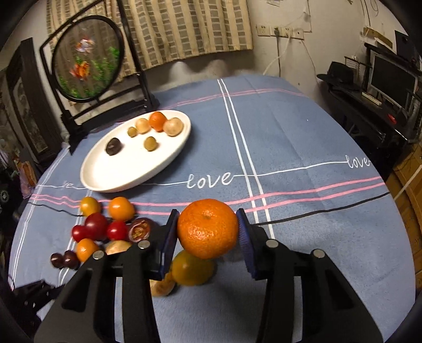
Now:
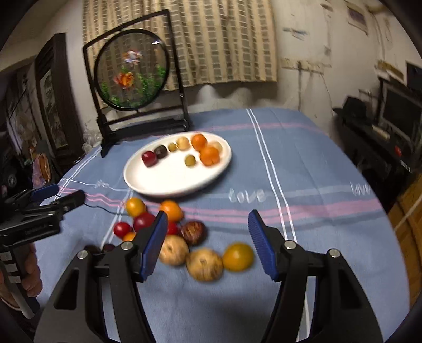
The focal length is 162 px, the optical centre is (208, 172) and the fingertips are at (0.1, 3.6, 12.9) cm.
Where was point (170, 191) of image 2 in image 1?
[121, 185]
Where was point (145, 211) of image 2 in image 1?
[100, 210]
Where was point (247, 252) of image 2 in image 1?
[200, 262]
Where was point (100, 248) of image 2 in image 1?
[63, 255]
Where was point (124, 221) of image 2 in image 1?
[80, 223]
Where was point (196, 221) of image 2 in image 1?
[145, 218]
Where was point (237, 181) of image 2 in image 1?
[199, 161]
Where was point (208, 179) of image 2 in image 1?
[163, 164]
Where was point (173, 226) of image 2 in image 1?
[121, 227]
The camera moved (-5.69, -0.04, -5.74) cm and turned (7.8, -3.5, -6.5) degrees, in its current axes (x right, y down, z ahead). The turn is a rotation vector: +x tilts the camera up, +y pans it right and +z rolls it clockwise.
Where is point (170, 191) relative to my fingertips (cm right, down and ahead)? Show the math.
In image 1: (121, 185)
Lens distortion: too large to triangulate
Depth by eye: about 27.2 cm
Right of the camera: about -6.6 cm
Down from the camera: about 3.4 cm
From the fingertips = (right, down, depth) - fingertips = (-6.6, 3.4, 27.2) - (0.1, 3.6, 12.9) = (-6.7, -0.2, 14.3) cm
Would closing now pinch that exact spot? no
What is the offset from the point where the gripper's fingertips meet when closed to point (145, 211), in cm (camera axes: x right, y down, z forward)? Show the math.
In image 1: (100, 210)
Lens distortion: too large to triangulate
Depth by eye: about 28.1 cm
Right of the camera: about -11.8 cm
Down from the camera: about 7.3 cm
From the fingertips = (right, down, depth) - fingertips = (-11.8, 7.3, 28.1) - (0.1, 3.6, 12.9) = (-11.9, 3.7, 15.2) cm
Would closing now pinch that exact spot? no
